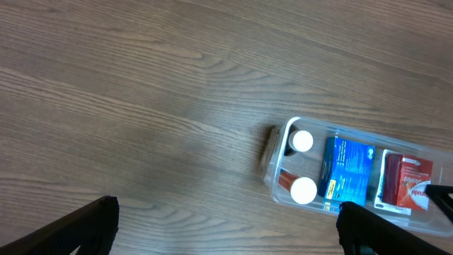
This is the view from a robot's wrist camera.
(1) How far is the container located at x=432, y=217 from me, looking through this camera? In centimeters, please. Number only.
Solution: 42.8
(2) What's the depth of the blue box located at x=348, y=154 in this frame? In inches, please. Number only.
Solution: 16.2
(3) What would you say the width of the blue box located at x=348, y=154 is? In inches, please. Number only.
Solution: 3.3
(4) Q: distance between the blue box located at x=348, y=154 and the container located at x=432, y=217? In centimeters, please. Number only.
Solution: 20.5
